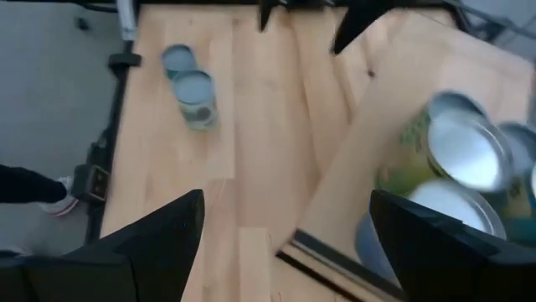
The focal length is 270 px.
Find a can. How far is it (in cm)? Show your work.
Location: (193, 83)
Edge pixels: (190, 70), (198, 129)
Size in the image = sqrt((198 - 190)^2 + (129 - 70)^2) = 60 px
True size ≈ 9.6 cm
Distance = focal length * true size / size in the image = 270 * 9.6 / 60 = 43.2 cm
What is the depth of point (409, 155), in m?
0.23
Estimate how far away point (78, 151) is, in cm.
129.4
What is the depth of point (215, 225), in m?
0.41
